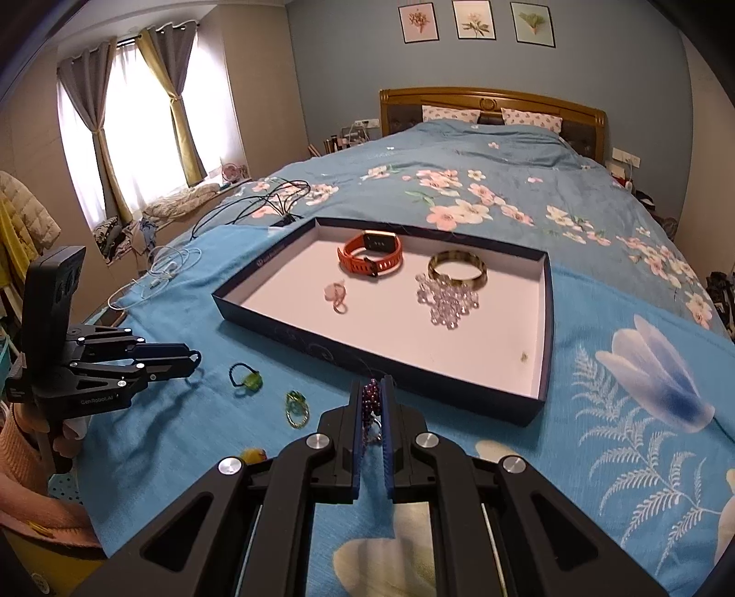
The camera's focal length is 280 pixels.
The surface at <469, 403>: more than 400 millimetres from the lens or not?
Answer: Nope
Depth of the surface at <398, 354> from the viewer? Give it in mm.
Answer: About 215 millimetres
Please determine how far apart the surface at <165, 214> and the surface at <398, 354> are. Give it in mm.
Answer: About 2247 millimetres
